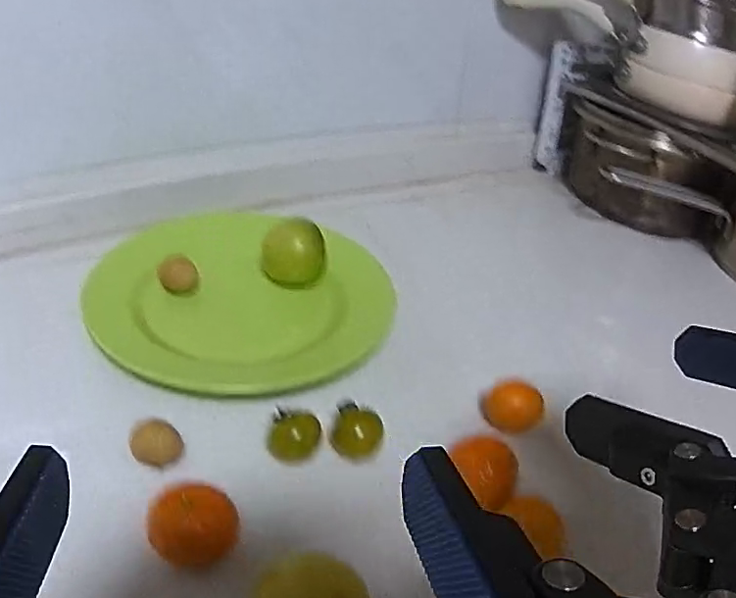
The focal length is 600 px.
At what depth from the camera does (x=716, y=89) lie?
54.0 cm

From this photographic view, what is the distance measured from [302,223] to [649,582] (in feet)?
1.093

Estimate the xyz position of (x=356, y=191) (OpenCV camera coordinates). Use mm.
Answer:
(-11, -110, 619)

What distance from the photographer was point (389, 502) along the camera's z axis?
1.000ft

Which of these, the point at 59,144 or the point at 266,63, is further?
the point at 266,63

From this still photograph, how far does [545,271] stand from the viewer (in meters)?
0.533

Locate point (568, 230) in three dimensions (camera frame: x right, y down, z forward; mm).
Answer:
(215, -70, 613)

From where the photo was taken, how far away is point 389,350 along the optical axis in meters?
0.411

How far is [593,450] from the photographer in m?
0.163

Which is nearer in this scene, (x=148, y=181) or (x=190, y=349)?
(x=190, y=349)

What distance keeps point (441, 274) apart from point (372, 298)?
0.310 ft

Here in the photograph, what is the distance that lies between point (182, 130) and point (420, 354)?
0.937 ft

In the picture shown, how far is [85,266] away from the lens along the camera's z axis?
1.490ft

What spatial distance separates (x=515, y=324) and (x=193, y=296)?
0.801 feet

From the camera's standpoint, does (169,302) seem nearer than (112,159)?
Yes

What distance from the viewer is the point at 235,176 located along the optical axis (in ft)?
1.760

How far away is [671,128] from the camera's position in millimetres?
558
